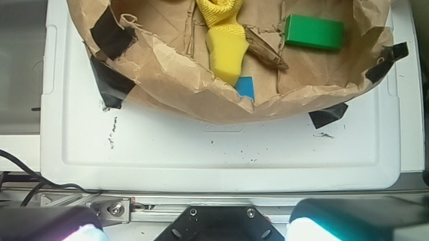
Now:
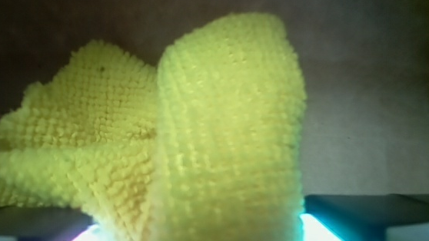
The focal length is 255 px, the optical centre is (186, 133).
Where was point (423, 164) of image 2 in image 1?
out of view
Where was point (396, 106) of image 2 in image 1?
out of view
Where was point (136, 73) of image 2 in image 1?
out of view
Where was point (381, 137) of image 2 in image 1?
out of view
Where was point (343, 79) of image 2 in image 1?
out of view
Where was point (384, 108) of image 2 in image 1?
out of view
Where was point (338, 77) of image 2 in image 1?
out of view
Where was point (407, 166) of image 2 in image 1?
out of view
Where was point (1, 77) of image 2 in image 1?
out of view
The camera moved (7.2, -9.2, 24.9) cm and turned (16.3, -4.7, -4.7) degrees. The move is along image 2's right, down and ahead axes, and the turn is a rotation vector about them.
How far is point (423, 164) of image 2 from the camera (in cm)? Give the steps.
Same point in image 1: out of view, so can't triangulate
Estimated depth ≈ 6.5 cm
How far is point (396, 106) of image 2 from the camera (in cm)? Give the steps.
Same point in image 1: out of view, so can't triangulate
Estimated depth ≈ 6.8 cm
